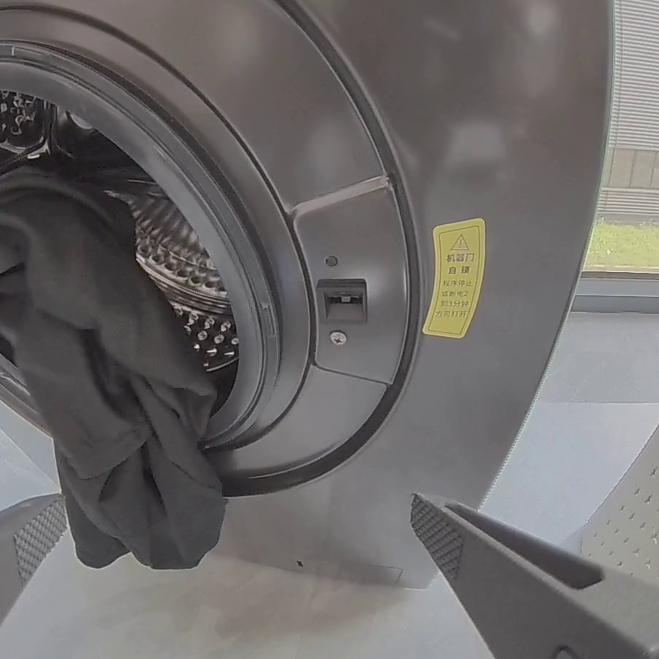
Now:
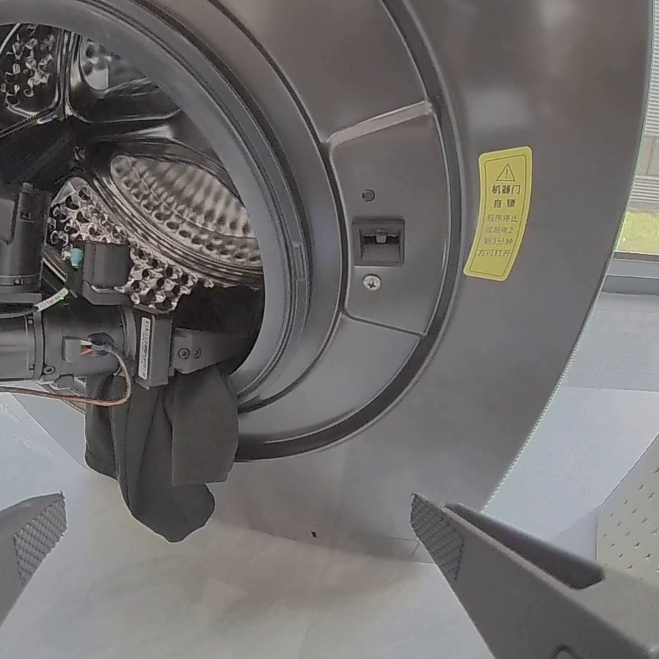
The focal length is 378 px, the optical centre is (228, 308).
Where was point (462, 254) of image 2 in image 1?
[421, 315]
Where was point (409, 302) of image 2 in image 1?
[374, 355]
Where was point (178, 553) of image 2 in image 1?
[168, 581]
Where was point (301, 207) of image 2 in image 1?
[269, 270]
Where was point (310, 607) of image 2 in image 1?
[298, 634]
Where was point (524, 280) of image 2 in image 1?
[481, 336]
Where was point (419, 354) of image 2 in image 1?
[386, 401]
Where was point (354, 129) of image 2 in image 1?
[316, 201]
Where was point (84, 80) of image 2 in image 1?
[70, 117]
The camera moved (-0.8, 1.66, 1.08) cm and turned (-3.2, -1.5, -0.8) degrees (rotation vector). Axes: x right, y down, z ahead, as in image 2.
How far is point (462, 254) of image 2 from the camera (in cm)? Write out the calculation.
Same point in image 1: (421, 315)
Lens distortion: too large to triangulate
Depth by eye ≈ 13.4 cm
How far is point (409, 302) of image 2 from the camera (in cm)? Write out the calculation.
Same point in image 1: (374, 355)
Lens distortion: too large to triangulate
Depth by eye ≈ 16.4 cm
